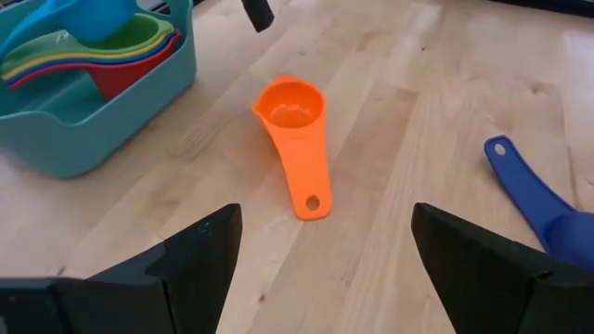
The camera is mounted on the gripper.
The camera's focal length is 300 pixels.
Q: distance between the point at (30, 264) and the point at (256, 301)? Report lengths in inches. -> Around 6.2in, point to point.
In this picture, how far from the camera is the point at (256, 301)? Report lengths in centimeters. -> Somewhere near 19.0cm.
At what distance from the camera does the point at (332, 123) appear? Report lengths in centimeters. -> 29.2cm.
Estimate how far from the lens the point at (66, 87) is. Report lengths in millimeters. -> I'd estimate 311mm.
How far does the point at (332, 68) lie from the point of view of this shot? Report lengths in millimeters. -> 350mm or so.
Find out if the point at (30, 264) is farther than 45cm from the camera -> no
